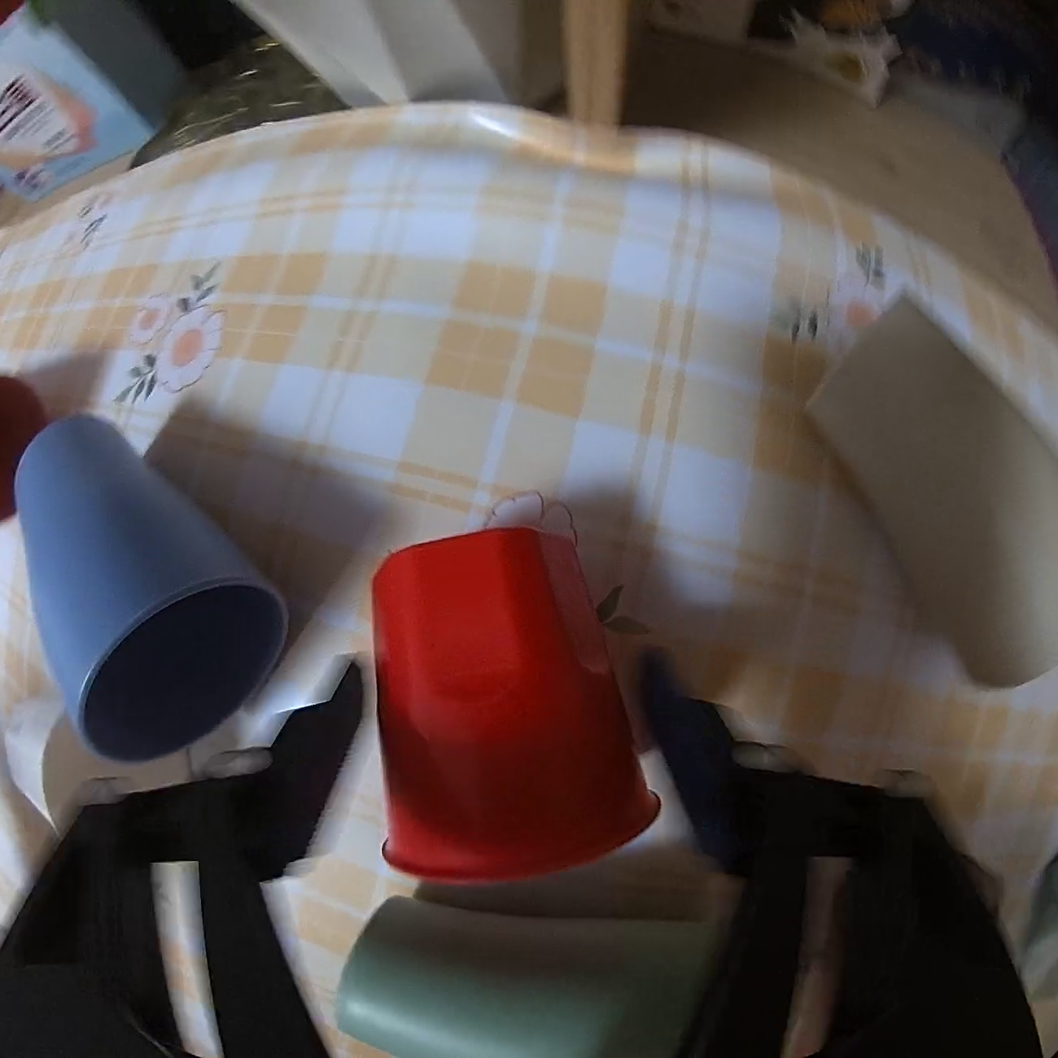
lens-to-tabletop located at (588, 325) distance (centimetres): 14.5
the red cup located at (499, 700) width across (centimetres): 4.9
